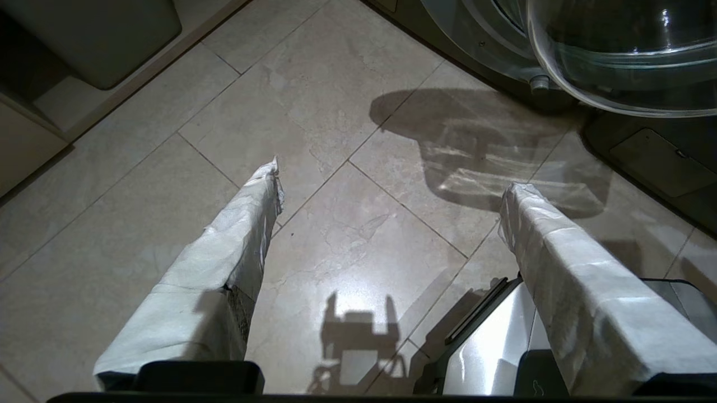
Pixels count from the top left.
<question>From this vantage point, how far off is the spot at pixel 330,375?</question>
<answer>71.0 cm or so.</answer>
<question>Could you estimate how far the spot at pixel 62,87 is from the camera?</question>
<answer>I'd estimate 82.6 cm.</answer>
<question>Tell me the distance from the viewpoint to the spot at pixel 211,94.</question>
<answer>Depth: 88.0 cm.</answer>
